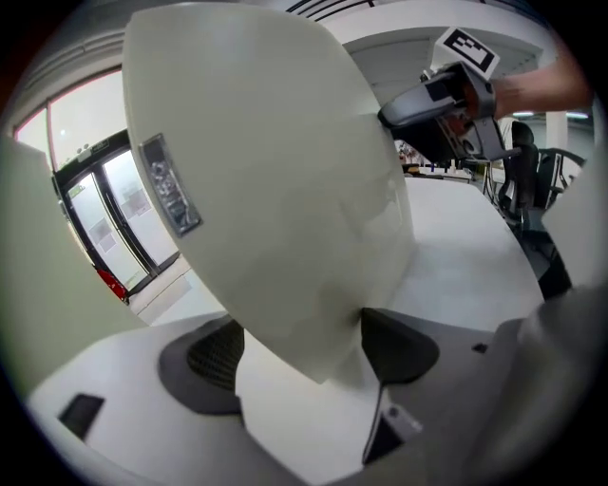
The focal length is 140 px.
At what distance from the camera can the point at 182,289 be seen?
59.33 inches

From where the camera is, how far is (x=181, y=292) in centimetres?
146.6
